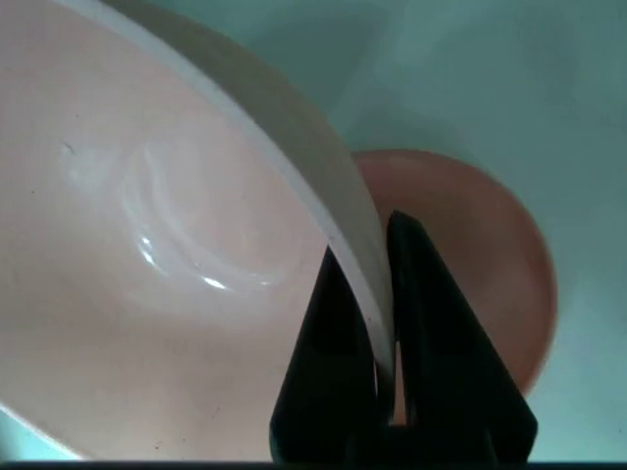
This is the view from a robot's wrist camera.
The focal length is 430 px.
**i need the depth for the spot at pixel column 15, row 133**
0.142 m.

**What's the depth of the spot at pixel column 285, row 308 in this frame?**
0.156 m.

**Give the depth of the spot at pixel column 201, row 401 relative to the camera.**
0.161 m.

**Let me know the depth of the spot at pixel column 254, row 171.**
0.139 m.

**From where this photo was taken, how far away is the spot at pixel column 162, row 257?**
0.165 m.

